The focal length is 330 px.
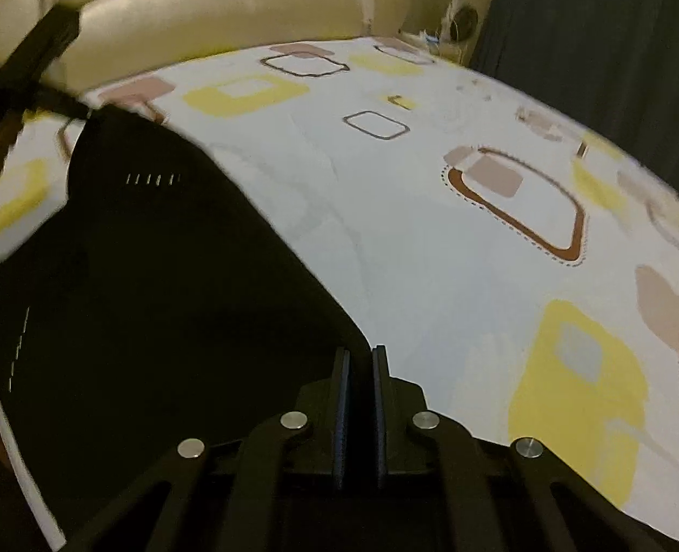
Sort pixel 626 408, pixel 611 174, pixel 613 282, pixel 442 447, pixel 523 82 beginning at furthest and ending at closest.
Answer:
pixel 523 82, pixel 611 174, pixel 613 282, pixel 626 408, pixel 442 447

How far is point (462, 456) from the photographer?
6.0 cm

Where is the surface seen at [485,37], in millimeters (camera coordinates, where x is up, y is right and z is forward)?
(1954, 1153, 1997)

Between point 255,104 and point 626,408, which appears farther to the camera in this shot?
point 255,104

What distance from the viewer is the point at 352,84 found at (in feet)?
2.389

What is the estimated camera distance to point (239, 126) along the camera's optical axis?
50.9cm

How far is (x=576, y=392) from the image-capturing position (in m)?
0.258

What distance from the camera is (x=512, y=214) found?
43.9 cm

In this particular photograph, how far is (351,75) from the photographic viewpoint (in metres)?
0.782

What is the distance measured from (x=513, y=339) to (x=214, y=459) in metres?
0.308

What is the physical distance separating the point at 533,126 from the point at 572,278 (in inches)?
25.71

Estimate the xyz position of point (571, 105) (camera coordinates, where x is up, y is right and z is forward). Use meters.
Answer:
(1.296, 1.726, 1.816)

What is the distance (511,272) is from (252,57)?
919 mm

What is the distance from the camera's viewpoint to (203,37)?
0.762 metres

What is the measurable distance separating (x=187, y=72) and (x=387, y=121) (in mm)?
566

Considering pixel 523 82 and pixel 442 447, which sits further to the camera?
pixel 523 82

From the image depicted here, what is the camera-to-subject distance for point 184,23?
68.6 cm

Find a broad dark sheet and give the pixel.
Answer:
(156, 302)
